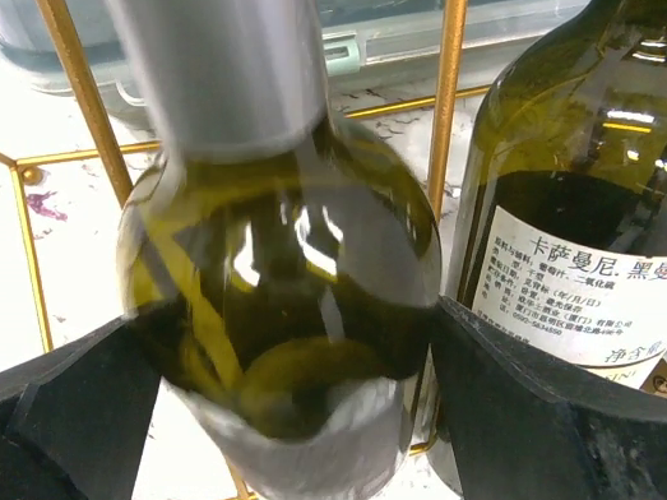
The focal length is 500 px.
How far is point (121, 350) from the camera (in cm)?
11.6
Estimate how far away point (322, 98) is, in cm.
9.6
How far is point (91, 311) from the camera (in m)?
0.266
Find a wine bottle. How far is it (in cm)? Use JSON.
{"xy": [279, 250], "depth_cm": 9.1}
